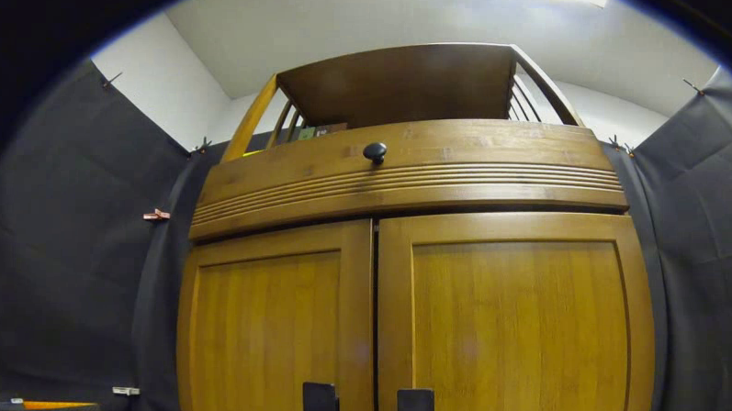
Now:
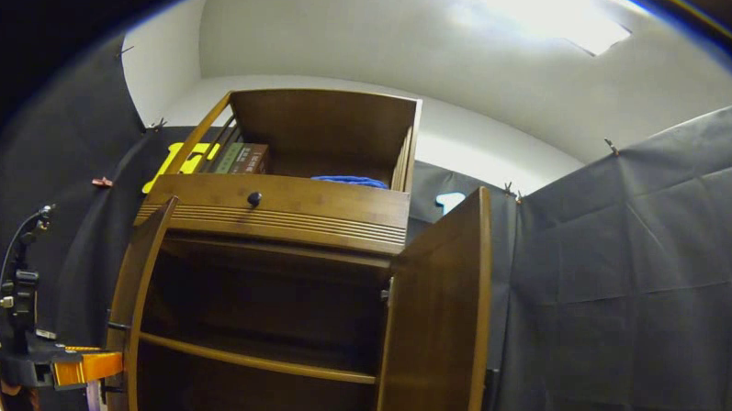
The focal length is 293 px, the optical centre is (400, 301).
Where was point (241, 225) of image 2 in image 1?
[363, 195]
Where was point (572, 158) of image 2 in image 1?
[643, 102]
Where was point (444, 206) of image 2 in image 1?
hidden
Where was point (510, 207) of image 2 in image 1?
[626, 162]
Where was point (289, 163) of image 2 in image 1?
hidden
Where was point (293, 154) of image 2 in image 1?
hidden
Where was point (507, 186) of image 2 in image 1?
[613, 140]
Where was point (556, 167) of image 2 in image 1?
[637, 113]
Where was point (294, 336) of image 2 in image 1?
hidden
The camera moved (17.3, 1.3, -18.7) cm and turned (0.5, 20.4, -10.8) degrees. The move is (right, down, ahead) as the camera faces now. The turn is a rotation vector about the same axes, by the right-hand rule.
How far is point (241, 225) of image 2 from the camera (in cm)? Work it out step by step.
Same point in image 1: (363, 195)
Lens distortion: too large to triangulate
Depth ≈ 45.7 cm
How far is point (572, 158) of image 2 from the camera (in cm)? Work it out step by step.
Same point in image 1: (643, 102)
Lens distortion: too large to triangulate
Depth ≈ 202.6 cm
